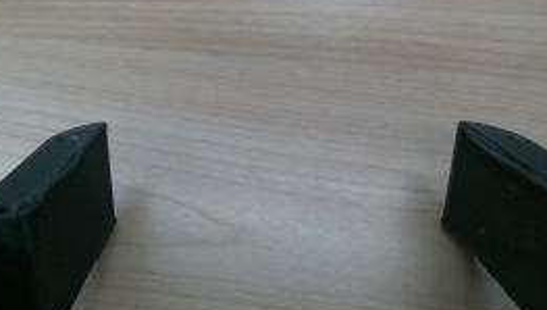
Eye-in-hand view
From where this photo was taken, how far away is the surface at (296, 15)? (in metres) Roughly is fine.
0.13 metres.

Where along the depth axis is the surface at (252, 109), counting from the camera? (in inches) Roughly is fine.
5 inches.

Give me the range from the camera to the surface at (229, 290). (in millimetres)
100 millimetres.

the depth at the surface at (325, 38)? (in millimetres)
129 millimetres.

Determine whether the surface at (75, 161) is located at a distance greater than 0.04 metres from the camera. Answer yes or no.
Yes.

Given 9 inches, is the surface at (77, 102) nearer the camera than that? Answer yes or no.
Yes.

